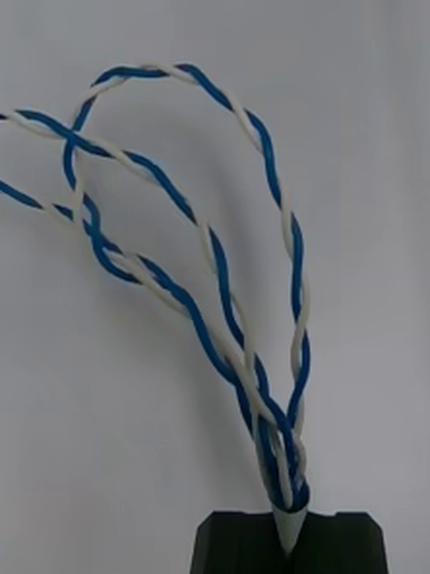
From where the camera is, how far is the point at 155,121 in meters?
0.12

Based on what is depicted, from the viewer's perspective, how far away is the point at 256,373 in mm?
135

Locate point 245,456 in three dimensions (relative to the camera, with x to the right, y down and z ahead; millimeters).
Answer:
(6, 30, 142)

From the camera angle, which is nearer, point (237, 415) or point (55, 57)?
point (55, 57)

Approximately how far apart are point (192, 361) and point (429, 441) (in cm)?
4.5

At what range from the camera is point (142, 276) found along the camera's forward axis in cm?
12.8

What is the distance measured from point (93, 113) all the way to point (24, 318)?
37mm

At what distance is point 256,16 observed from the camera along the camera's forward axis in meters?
0.11

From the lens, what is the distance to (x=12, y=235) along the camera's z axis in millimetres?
126

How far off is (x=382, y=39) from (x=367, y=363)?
0.06 m

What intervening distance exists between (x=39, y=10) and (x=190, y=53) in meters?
0.02

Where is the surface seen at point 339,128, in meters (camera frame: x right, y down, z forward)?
(0.020, -0.025, 0.117)

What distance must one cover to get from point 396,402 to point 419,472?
0.61 inches

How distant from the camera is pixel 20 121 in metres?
0.12

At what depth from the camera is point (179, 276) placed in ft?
0.42

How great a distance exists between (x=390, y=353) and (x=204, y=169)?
4.6 centimetres

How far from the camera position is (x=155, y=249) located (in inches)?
4.97

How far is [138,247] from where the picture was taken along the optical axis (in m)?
0.13

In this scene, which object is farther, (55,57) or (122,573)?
(122,573)

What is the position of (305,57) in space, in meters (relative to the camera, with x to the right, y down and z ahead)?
(0.014, -0.035, 0.113)
